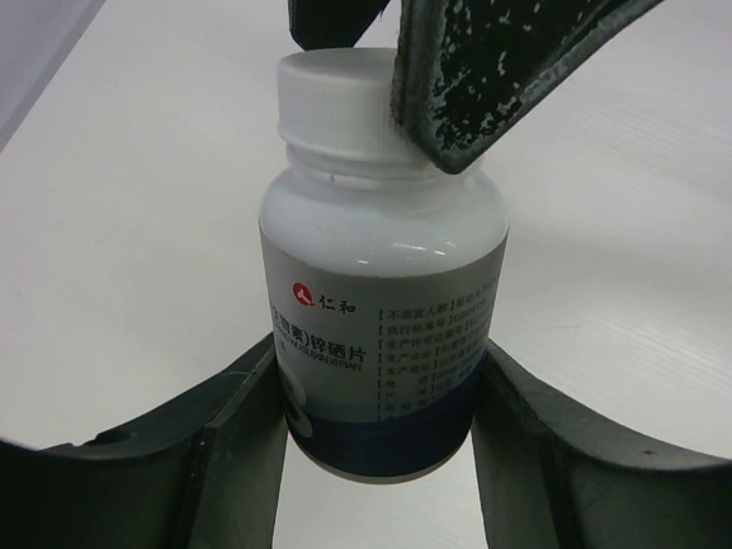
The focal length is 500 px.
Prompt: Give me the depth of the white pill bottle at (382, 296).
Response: 8.3 cm

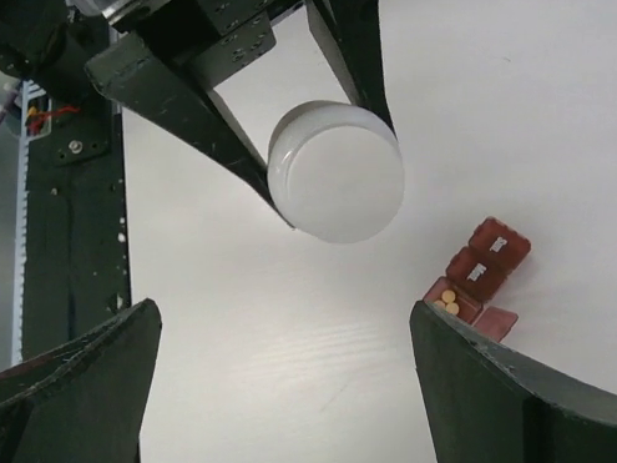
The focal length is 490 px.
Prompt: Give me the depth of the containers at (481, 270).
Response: 36.5 cm

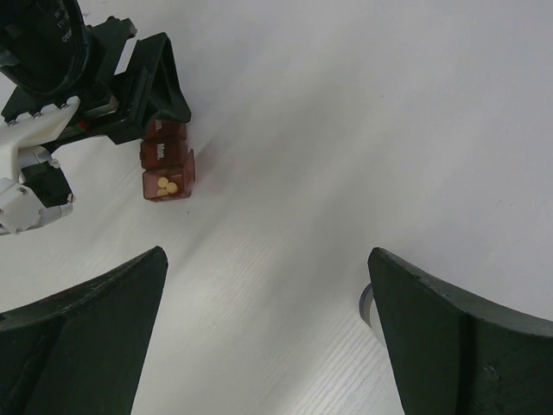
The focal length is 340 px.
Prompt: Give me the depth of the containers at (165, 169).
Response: 30.8 cm

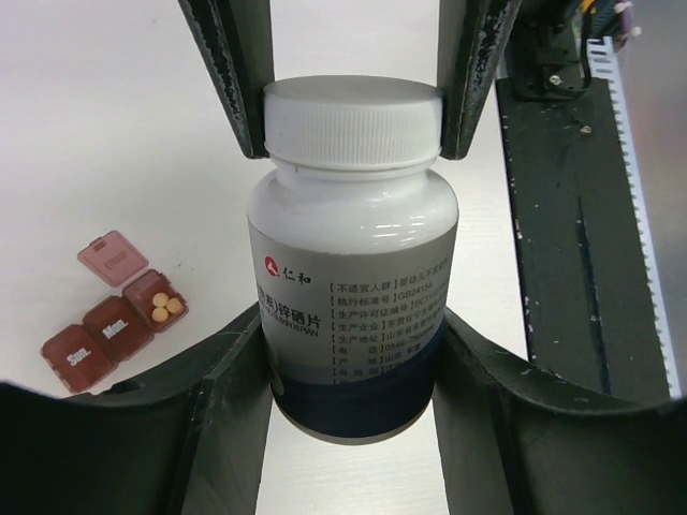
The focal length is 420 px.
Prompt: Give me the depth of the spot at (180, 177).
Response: 32.2 cm

